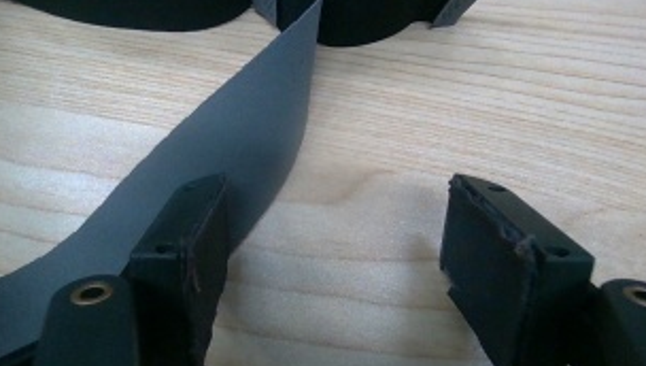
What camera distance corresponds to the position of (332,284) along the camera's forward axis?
0.107 meters

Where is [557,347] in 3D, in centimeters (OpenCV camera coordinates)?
(3.5, 2.5, 7.0)

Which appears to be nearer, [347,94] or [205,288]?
[205,288]

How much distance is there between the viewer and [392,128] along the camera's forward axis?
13.2cm

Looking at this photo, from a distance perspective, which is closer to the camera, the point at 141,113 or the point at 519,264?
the point at 519,264

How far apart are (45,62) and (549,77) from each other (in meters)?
0.154

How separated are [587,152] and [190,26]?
0.406 feet

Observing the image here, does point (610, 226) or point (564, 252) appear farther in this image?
point (610, 226)

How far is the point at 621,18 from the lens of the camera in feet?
0.527

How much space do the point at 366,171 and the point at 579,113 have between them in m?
0.066

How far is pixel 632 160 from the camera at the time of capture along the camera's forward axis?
0.131m

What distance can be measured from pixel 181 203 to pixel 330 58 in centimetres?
8.2

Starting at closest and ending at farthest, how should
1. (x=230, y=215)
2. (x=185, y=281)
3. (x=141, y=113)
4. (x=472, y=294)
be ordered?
(x=185, y=281) < (x=472, y=294) < (x=230, y=215) < (x=141, y=113)

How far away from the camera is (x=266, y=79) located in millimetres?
113

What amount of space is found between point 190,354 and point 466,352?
0.062 metres

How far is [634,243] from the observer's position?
0.118 m

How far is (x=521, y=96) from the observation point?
140 mm

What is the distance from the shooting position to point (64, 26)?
14.6cm

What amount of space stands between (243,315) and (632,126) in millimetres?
120

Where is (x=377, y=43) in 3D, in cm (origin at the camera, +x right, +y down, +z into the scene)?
(1.7, -4.4, 14.9)

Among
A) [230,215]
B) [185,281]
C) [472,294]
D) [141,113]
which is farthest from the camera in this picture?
[141,113]

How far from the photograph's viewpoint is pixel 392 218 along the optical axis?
0.385 ft

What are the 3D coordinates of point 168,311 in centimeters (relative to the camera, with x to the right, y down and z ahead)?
(-2.2, 1.8, 6.4)
